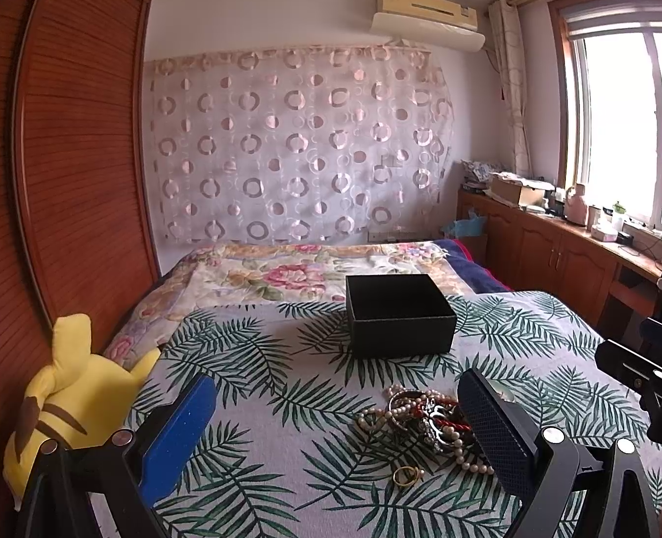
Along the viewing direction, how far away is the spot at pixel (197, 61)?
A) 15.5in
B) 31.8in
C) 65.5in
C
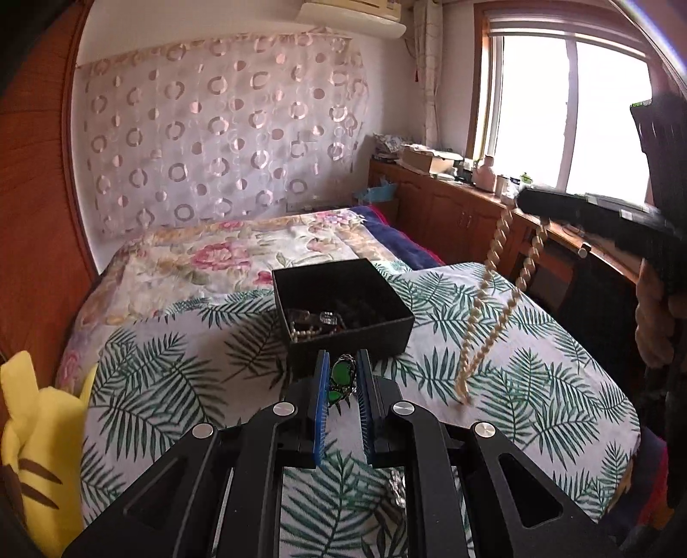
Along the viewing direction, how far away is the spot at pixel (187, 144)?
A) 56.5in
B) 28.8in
A
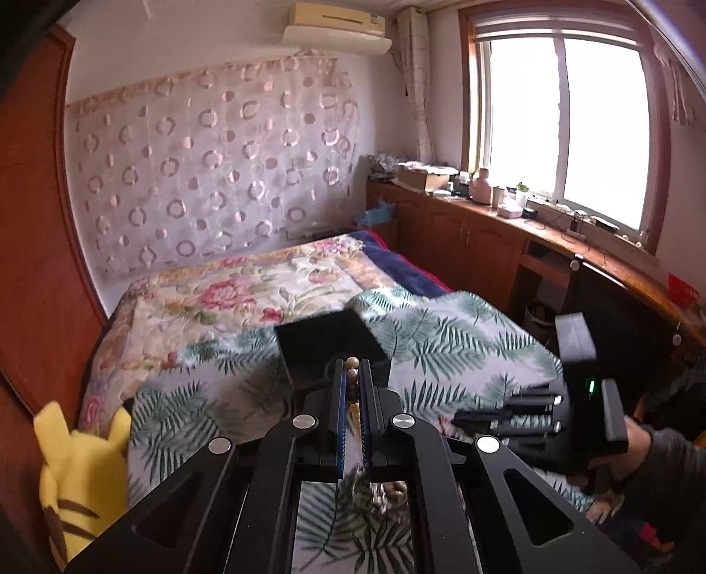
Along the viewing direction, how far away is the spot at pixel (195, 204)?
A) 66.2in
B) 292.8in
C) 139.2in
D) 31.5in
A
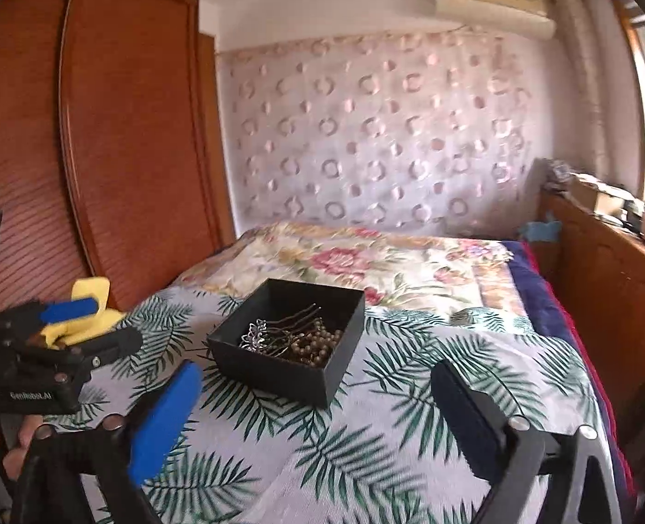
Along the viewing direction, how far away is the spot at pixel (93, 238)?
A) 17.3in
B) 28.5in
B
